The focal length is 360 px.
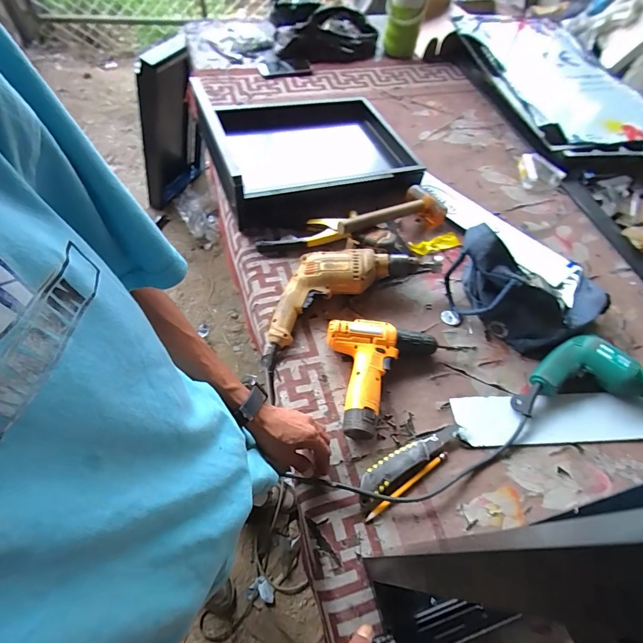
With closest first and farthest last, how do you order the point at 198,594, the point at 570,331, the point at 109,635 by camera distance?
1. the point at 109,635
2. the point at 198,594
3. the point at 570,331

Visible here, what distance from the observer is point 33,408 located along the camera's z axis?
176 millimetres

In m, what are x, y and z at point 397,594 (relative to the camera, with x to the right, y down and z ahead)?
(0.095, 0.341, 0.457)

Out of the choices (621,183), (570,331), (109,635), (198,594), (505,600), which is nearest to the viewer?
(109,635)

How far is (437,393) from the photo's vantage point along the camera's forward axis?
0.620 m

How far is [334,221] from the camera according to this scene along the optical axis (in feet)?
2.602

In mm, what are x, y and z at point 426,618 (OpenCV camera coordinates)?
(124, 352, 433)

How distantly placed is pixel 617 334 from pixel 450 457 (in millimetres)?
451

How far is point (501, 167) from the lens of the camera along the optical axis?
0.985 m

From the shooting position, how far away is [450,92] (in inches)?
46.95

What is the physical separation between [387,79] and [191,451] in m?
1.363

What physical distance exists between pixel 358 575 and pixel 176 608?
0.887 feet

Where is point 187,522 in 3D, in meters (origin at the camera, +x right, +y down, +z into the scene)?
(-0.107, 0.160, 0.291)

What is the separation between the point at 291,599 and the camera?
3.389 feet

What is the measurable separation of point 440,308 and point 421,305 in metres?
0.037

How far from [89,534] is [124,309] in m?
0.134

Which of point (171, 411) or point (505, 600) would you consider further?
point (505, 600)

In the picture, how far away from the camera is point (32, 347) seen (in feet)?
0.568

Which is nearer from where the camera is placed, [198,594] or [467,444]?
[198,594]

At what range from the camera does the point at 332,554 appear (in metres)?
0.482

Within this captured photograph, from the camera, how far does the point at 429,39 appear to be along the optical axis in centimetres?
135.9

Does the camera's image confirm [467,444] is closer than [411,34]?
Yes

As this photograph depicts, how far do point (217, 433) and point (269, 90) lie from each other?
3.728 feet
